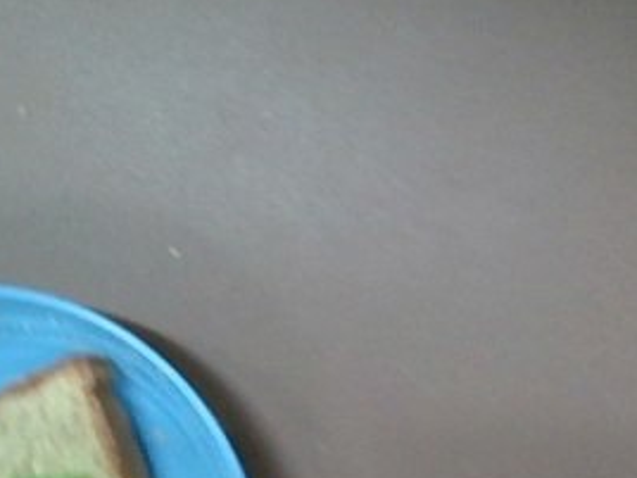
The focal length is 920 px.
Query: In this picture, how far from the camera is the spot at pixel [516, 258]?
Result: 31.9 centimeters
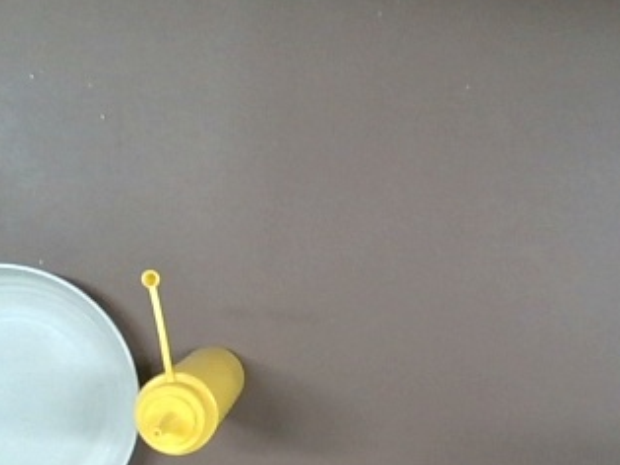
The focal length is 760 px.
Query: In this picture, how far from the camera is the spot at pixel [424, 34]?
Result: 57.0 centimeters
